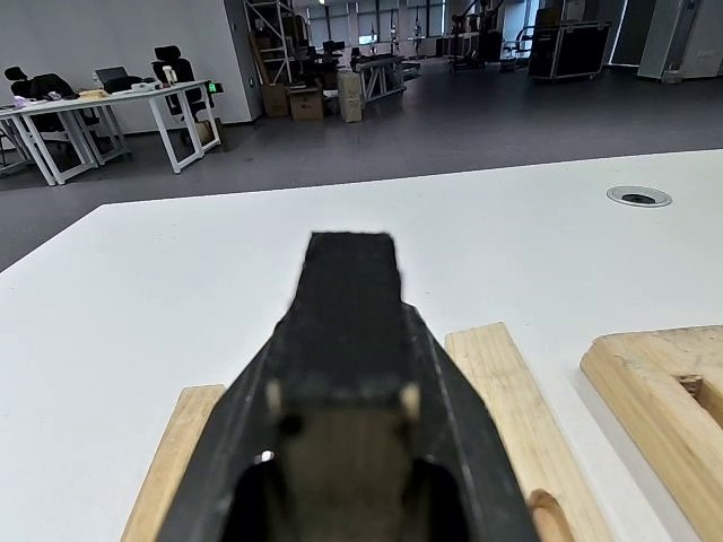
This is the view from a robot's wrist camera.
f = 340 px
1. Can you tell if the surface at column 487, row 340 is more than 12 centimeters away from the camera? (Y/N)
Y
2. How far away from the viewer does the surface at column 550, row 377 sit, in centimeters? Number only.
20.2
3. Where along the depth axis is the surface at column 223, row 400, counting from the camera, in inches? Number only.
3.1
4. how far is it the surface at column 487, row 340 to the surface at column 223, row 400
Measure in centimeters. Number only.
15.9
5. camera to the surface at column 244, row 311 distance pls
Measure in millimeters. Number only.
286
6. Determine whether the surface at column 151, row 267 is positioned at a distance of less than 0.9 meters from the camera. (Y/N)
Y
